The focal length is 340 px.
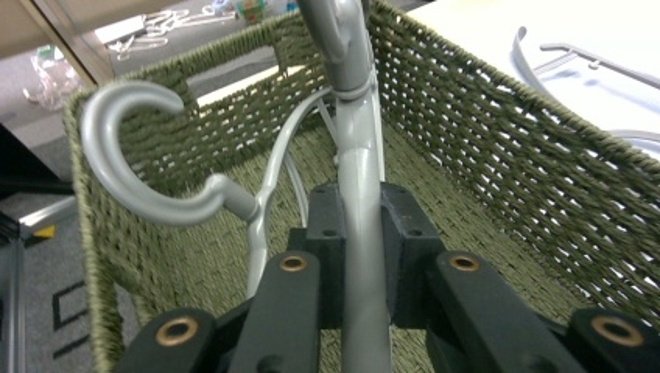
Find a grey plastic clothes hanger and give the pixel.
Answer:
(361, 193)

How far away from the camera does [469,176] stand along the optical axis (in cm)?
27.5

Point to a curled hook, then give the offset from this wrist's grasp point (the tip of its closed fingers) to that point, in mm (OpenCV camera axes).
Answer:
(106,154), offset (-81, -18, -6)

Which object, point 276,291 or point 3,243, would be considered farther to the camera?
point 3,243

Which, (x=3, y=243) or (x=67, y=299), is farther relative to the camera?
(x=3, y=243)

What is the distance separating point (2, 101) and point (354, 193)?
7.387ft

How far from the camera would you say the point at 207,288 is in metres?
0.261

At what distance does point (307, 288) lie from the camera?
6.4cm

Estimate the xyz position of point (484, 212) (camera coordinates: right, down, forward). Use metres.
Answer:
(0.126, 0.021, 0.275)

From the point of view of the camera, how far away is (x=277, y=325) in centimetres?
5.5

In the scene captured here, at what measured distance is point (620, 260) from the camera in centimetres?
19.2

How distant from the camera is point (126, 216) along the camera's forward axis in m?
0.234

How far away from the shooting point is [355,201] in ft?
0.340

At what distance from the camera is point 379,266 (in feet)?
0.302

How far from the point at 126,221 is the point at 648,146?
451mm

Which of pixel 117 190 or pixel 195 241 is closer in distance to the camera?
pixel 117 190

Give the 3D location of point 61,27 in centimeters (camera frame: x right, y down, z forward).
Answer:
(-101.1, -60.2, 126.2)

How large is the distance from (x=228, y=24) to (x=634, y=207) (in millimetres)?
2183

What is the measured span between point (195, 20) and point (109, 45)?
1.652 ft
